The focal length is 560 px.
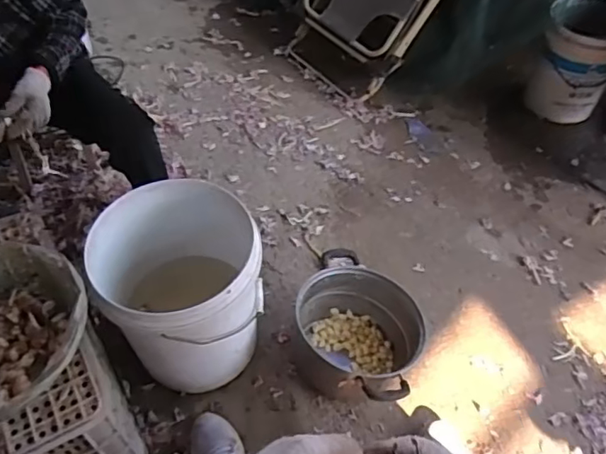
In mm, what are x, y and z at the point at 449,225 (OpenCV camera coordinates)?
(518, -4, 1998)

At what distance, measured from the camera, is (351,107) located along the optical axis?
8.218ft

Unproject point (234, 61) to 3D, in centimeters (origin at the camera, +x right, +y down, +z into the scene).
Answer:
(-33.3, -80.8, 269.0)

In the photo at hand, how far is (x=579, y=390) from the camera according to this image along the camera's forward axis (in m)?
1.519

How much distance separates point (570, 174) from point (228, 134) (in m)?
1.485

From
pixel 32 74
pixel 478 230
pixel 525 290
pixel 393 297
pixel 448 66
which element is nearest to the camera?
pixel 32 74

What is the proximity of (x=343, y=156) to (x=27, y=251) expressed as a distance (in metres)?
1.370

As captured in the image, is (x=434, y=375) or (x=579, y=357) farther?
(x=579, y=357)

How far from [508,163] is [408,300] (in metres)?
1.335

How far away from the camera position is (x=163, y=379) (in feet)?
4.209

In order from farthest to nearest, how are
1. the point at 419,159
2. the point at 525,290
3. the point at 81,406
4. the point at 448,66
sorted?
the point at 448,66 → the point at 419,159 → the point at 525,290 → the point at 81,406

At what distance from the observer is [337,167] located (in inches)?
82.76

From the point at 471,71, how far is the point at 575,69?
44.3 centimetres

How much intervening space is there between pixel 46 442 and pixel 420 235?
1325 millimetres

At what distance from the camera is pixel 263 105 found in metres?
2.372

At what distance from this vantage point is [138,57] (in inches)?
98.22

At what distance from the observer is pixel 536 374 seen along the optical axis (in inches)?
60.15

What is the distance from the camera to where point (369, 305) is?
59.11 inches

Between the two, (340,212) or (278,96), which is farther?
(278,96)

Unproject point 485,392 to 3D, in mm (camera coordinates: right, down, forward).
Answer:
(465, 423, 1449)

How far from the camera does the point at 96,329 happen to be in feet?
4.488

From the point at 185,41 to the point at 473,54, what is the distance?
54.13 inches

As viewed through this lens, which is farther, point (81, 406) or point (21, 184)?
point (21, 184)
